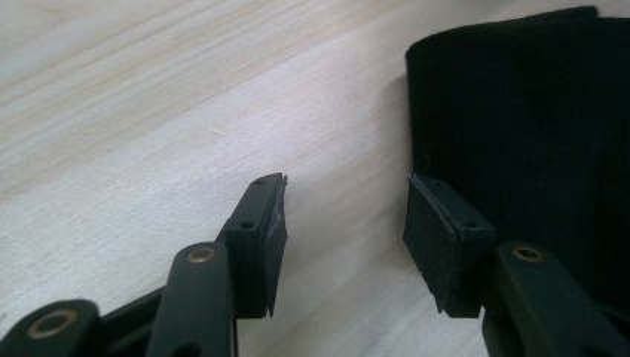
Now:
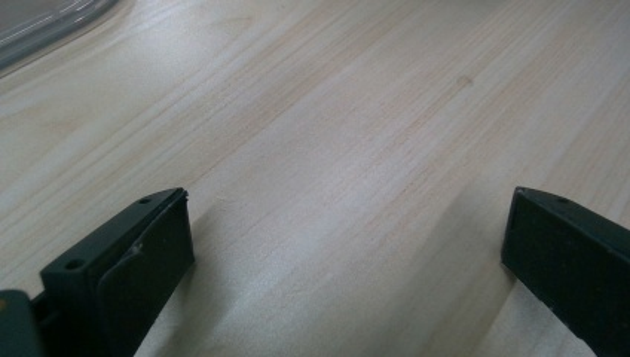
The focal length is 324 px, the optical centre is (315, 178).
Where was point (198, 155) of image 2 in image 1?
[194, 83]
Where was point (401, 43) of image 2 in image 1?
[399, 24]
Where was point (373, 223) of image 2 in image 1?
[336, 181]
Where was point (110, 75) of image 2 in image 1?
out of view
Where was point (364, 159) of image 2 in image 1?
[341, 126]
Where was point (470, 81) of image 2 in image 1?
hidden
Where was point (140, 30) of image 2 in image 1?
out of view
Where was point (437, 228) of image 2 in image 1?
[383, 196]
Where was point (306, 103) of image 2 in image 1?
[303, 59]
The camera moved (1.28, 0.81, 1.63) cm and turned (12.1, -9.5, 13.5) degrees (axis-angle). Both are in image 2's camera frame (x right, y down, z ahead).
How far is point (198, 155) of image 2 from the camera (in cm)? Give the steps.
In image 1: (194, 83)
Lens distortion: small
With the camera's turn undone = (194, 83) rotated by (-12.1, 9.5, -13.5) degrees = (245, 178)
Disparity in x = 245 − 198 = 47 px
Pixels from centre = 245 − 315 = -70 px
Depth = (focal length × move right − pixels from centre × move ahead) ÷ disparity = (324 × 1.28 − (-70) × 1.63) ÷ 47 = (414.72 − (-114.1)) ÷ 47 = 528.82 ÷ 47 = 11.3 cm
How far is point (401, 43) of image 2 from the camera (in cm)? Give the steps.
In image 1: (399, 24)
Lens distortion: small
With the camera's turn undone = (399, 24) rotated by (-12.1, 9.5, -13.5) degrees = (419, 75)
Disparity in y = 75 − 43 = 32 px
Pixels from centre = 75 − 178 = -103 px
Depth = (focal length × move down − pixels from centre × move ahead) ÷ disparity = (324 × 0.81 − (-103) × 1.63) ÷ 32 = (262.44 − (-167.89)) ÷ 32 = 430.33 ÷ 32 = 13.4 cm
